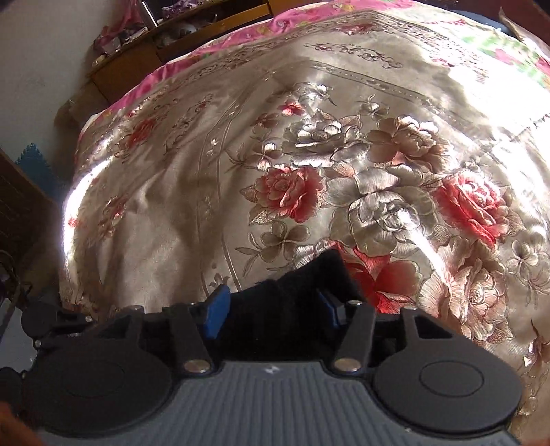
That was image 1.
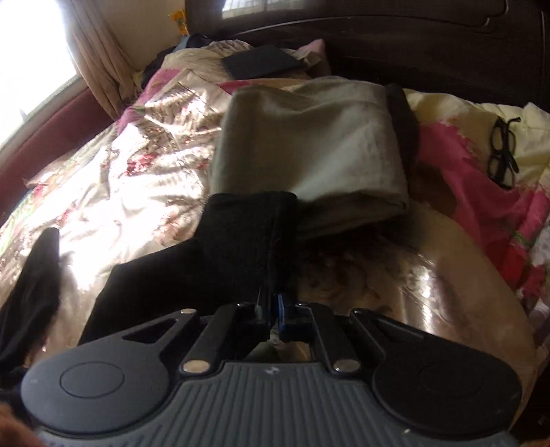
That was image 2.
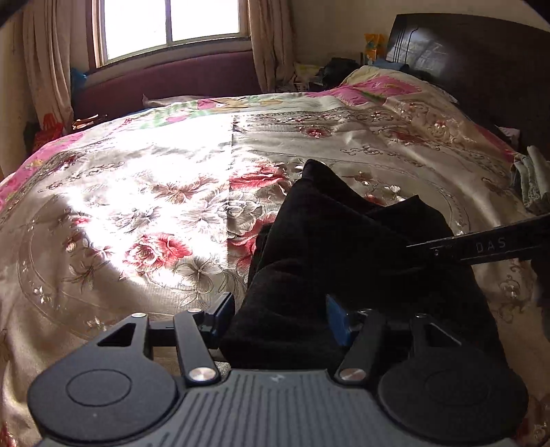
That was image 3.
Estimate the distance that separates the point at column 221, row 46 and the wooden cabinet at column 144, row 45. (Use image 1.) approx. 59.1 cm
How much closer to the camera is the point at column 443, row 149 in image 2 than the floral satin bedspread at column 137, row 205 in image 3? 10.1 cm
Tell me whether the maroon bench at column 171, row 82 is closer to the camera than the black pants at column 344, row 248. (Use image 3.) no
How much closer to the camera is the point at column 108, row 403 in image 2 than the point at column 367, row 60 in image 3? 133.8 cm
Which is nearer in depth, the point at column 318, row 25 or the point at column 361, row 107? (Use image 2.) the point at column 361, row 107
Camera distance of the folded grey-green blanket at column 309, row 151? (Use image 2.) approx. 24.2 cm
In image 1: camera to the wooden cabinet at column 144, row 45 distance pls approx. 88.6 cm
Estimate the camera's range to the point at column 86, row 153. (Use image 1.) approx. 52.0 cm
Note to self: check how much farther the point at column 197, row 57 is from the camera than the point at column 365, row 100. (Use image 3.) approx. 84.1 cm
